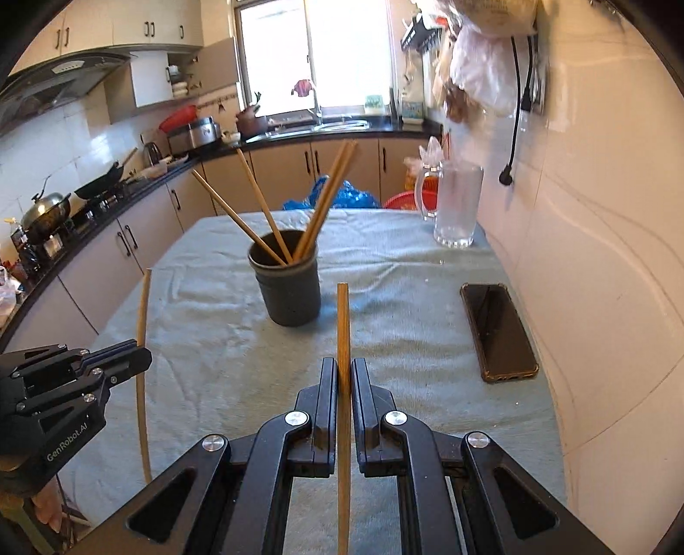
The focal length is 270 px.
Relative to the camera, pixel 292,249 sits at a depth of 0.331 m.
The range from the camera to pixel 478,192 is 0.400 m.
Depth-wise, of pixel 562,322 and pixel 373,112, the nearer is pixel 562,322.
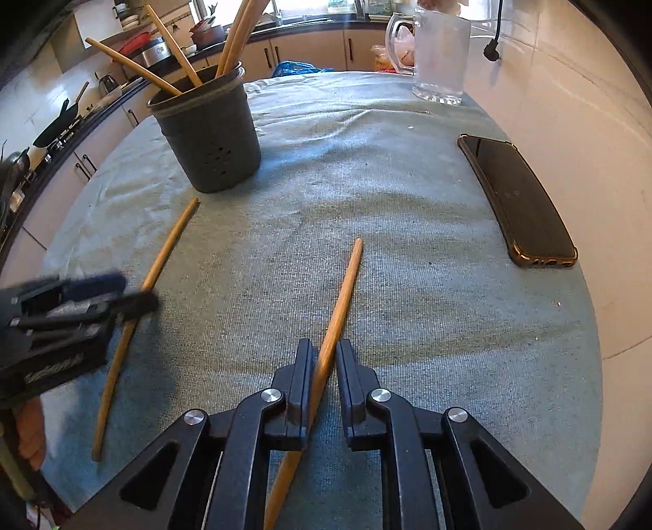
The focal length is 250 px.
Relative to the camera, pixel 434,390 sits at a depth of 0.110 m.
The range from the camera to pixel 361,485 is 0.091 m.
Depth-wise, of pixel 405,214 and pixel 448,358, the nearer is pixel 448,358.
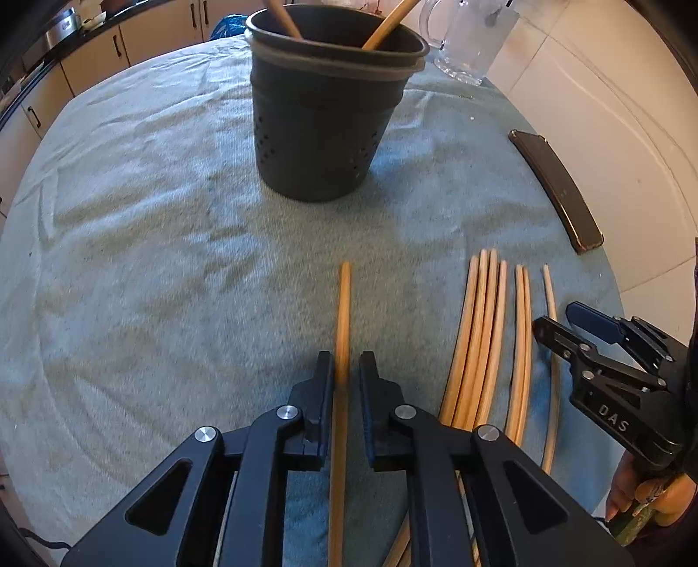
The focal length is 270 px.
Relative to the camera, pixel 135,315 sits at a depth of 0.113 m.
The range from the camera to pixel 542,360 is 0.149 m.
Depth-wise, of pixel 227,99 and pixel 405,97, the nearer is pixel 227,99.
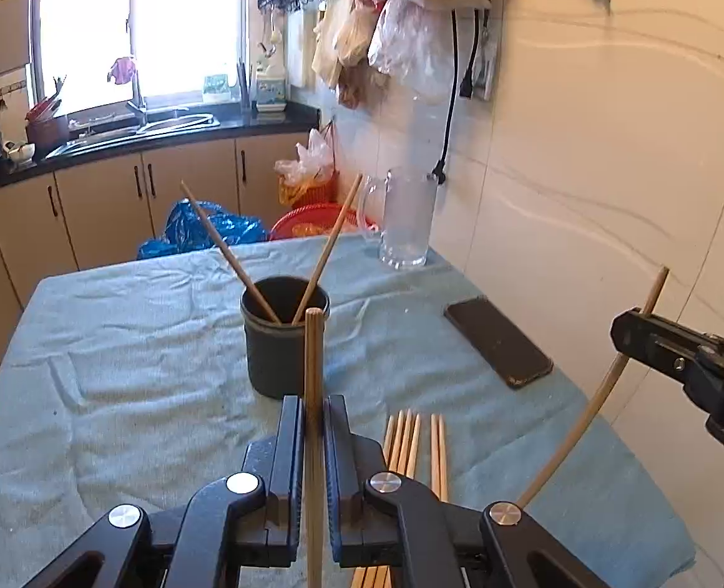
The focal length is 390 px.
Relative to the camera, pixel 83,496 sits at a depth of 0.230 m.
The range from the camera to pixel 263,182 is 1.464 m.
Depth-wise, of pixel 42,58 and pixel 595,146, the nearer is pixel 595,146.
